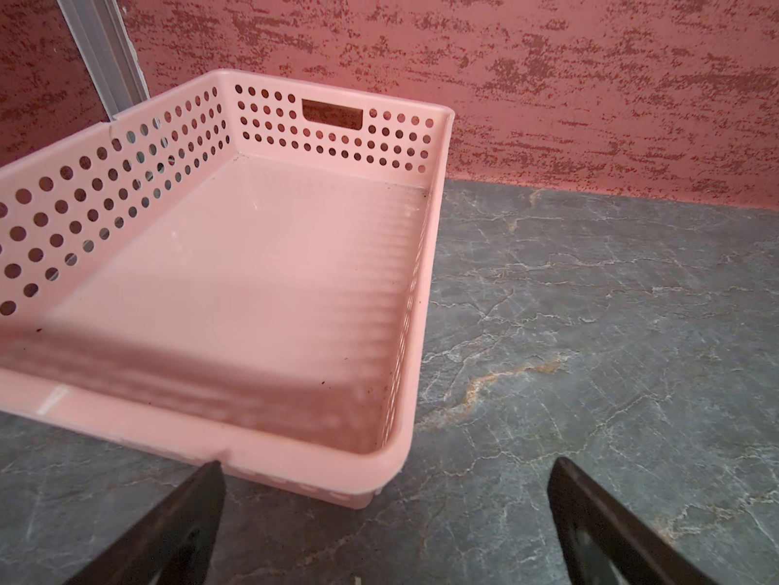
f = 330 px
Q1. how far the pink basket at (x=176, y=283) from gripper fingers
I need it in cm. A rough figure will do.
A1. 23

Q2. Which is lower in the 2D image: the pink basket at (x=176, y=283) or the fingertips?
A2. the fingertips

